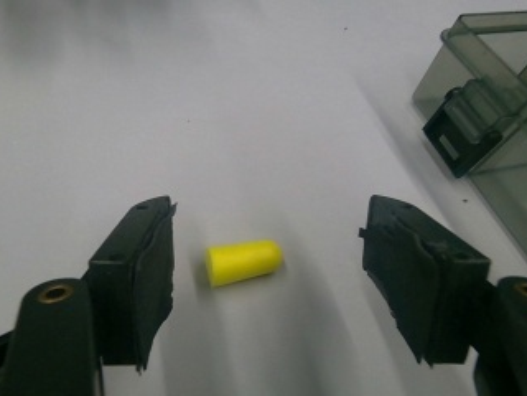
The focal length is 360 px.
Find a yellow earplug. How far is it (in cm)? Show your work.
Pixel: (239, 261)
Edges: (208, 267), (281, 253)
Apparent size = √((281 - 208)² + (267 - 253)²) = 74 px
Real size ≈ 2.4 cm
Distance from the camera = focal length · real size / apparent size = 360 · 2.4 / 74 = 11.7 cm
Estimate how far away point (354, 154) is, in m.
0.154
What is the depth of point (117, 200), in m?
0.131
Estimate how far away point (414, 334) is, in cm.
7.3
